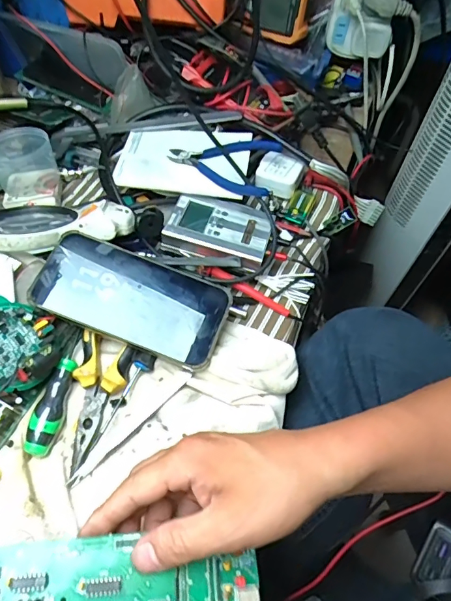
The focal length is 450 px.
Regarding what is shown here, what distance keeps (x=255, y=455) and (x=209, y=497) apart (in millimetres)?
37

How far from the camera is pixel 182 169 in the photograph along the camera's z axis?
0.475 m

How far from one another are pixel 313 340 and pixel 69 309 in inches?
9.52

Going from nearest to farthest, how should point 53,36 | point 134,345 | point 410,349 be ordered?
1. point 134,345
2. point 410,349
3. point 53,36

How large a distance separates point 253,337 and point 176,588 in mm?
212

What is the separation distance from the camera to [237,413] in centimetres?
37.3

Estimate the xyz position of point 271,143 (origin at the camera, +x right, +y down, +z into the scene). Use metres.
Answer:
(0.050, -0.170, 0.485)

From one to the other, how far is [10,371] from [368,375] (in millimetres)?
310

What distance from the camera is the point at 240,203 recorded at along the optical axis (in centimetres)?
46.6

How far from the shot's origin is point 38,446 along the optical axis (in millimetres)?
353

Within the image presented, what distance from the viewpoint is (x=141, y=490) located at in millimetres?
272

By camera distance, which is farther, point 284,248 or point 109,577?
point 284,248

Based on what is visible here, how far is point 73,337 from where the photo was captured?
0.403 m

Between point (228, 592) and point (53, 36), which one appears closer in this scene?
point (228, 592)

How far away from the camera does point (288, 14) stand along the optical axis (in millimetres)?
533

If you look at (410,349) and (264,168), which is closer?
(410,349)

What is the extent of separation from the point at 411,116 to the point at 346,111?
414 millimetres

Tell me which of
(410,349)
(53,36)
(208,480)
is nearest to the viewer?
(208,480)

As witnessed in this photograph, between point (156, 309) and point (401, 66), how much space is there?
0.473m

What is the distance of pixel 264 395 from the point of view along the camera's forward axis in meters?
0.387

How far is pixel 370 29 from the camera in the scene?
1.673 ft

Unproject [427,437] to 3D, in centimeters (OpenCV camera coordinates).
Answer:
(12.9, 8.8, 28.7)

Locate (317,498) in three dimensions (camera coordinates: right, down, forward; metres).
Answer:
(0.054, 0.116, 0.263)
